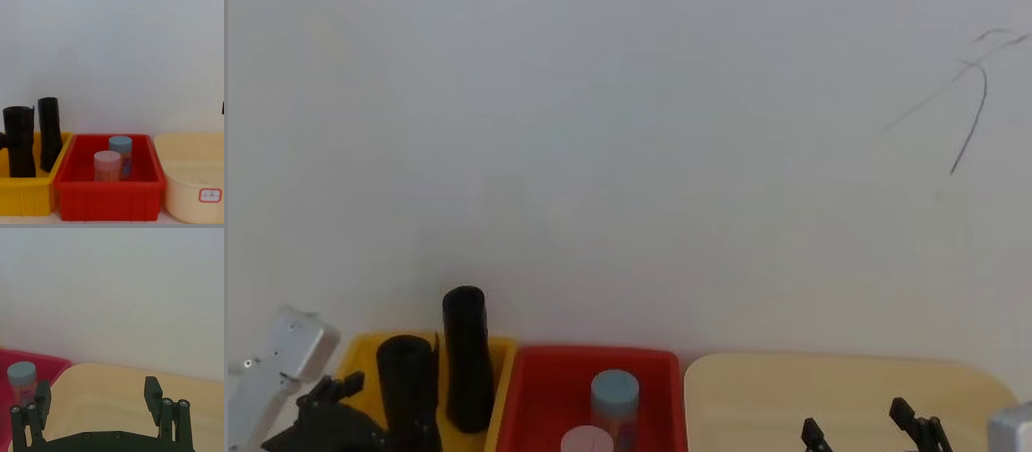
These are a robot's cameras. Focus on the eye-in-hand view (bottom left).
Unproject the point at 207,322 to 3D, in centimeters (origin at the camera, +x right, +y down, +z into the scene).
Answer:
(14.5, -2.7, 36.0)

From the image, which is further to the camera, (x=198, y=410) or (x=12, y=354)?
(x=12, y=354)

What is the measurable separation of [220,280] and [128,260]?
133 mm

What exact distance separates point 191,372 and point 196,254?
0.19 metres

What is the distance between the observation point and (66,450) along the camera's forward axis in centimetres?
10.7

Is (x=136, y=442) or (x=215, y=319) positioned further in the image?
(x=215, y=319)

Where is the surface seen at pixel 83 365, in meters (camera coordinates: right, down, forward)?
(-0.054, 0.048, 0.420)

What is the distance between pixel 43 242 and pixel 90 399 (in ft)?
0.99

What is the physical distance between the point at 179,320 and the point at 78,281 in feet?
0.60

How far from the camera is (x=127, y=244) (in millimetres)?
342

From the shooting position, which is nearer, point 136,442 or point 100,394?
point 136,442

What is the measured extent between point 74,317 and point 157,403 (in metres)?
0.30

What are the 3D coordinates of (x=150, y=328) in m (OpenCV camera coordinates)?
(0.066, -0.019, 0.393)

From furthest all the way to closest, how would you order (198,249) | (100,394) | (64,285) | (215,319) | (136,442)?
1. (100,394)
2. (64,285)
3. (215,319)
4. (198,249)
5. (136,442)

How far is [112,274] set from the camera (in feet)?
1.21

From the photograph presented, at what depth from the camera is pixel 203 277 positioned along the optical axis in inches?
13.10

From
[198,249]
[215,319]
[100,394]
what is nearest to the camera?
[198,249]

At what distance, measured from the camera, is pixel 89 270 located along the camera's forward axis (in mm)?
377

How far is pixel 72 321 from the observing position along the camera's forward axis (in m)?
0.42

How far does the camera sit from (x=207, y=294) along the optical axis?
341mm

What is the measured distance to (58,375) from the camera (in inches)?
15.56

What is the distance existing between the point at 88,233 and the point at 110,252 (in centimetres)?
4.5

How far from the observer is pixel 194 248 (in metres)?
0.32
